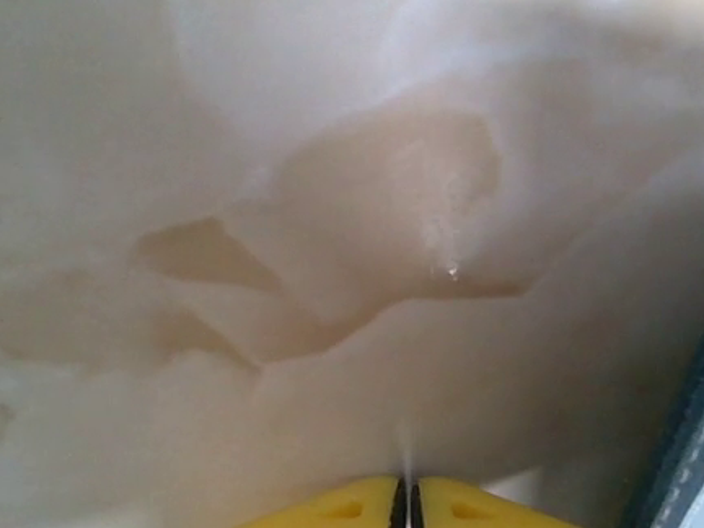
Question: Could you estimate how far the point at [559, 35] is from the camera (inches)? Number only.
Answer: 2.6

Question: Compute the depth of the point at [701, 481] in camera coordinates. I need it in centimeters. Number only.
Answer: 8.3

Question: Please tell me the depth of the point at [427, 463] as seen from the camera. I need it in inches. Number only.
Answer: 3.6

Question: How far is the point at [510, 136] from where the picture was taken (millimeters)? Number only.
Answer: 71

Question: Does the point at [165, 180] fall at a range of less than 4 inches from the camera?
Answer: yes

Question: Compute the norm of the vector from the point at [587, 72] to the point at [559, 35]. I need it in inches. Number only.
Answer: 0.2

